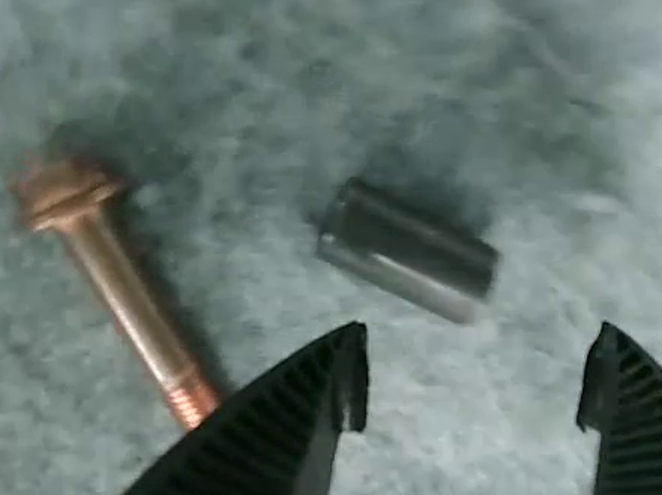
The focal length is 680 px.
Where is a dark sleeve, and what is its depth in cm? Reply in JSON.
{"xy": [409, 254], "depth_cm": 13.2}
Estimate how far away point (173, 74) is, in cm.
13.3
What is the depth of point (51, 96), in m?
0.129
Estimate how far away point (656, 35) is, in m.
0.152
